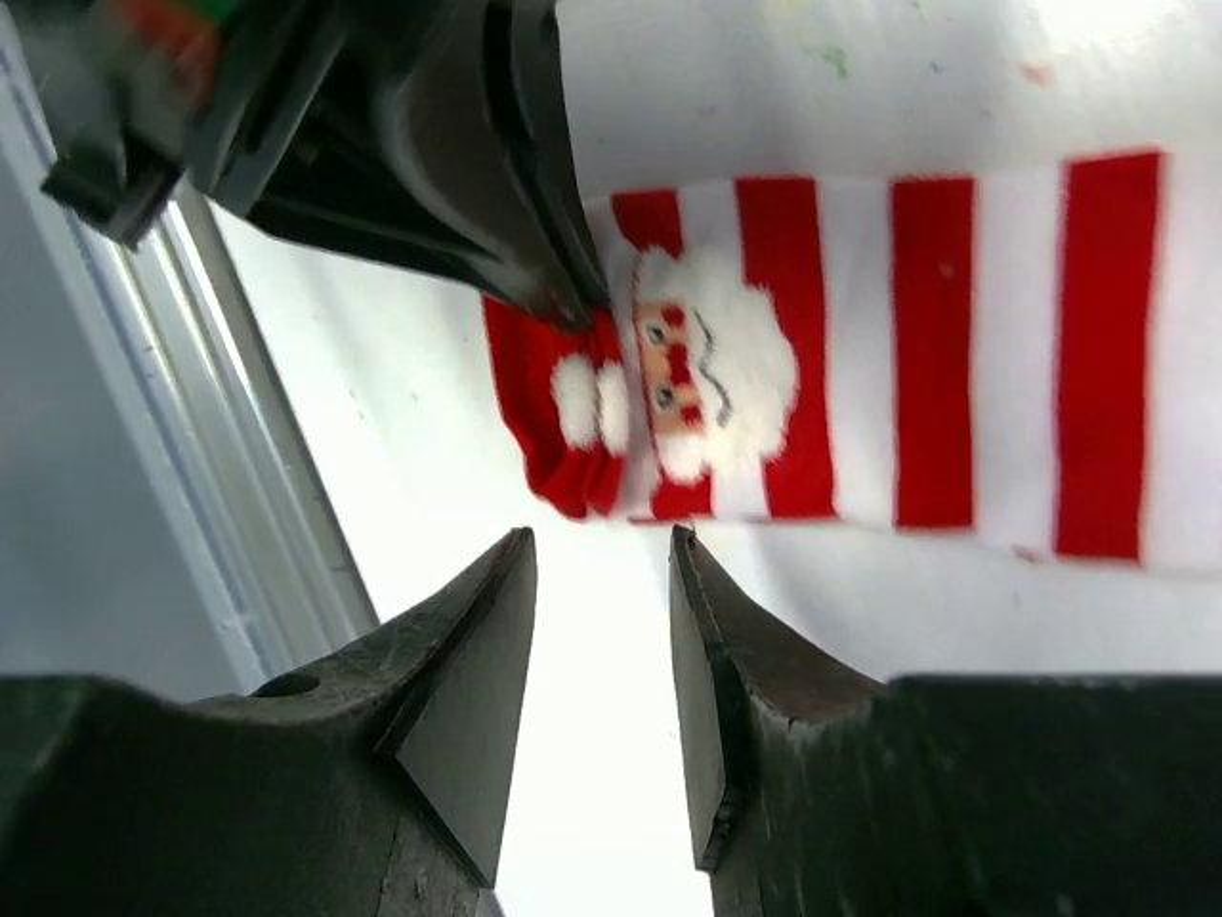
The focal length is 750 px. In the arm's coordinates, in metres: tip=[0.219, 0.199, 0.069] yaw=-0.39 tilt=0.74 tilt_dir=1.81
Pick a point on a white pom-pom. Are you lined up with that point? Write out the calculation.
White pom-pom: at (575, 390)
Where the gripper would land if lowered vertically: (699, 477)
Gap right in the image: about -0.031 m
Gap up in the image: about 0.021 m
Image right, in the arm's axes = (cos(yaw), sin(yaw)) = (cos(-0.39), sin(-0.39)) = (0.925, -0.380)
Image up, in the arm's axes = (-sin(yaw), cos(yaw)) = (0.380, 0.925)
Move = gap right * image right + gap up * image up = -0.031 * (0.925, -0.380) + 0.021 * (0.380, 0.925) = (-0.021, 0.031) m
Target = tip + move = (0.219, 0.199) + (-0.021, 0.031) = (0.198, 0.230) m
Distance to move = sqrt((-0.021)^2 + 0.031^2) = 0.037 m
Lined up (within 0.02 m)? 0.037 >= 0.02, so no
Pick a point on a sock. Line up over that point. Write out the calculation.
Sock: at (961, 354)
Where the gripper would land if lowered vertically: (699, 477)
Gap right in the image: about 0.056 m
Gap up in the image: about 0.034 m
Image right, in the arm's axes = (cos(yaw), sin(yaw)) = (cos(-0.39), sin(-0.39)) = (0.925, -0.380)
Image up, in the arm's axes = (-sin(yaw), cos(yaw)) = (0.380, 0.925)
Move = gap right * image right + gap up * image up = 0.056 * (0.925, -0.380) + 0.034 * (0.380, 0.925) = (0.065, 0.010) m
Target = tip + move = (0.219, 0.199) + (0.065, 0.010) = (0.284, 0.209) m
Distance to move = sqrt(0.065^2 + 0.010^2) = 0.066 m
Lined up already (within 0.02 m)? 0.066 >= 0.02, so no
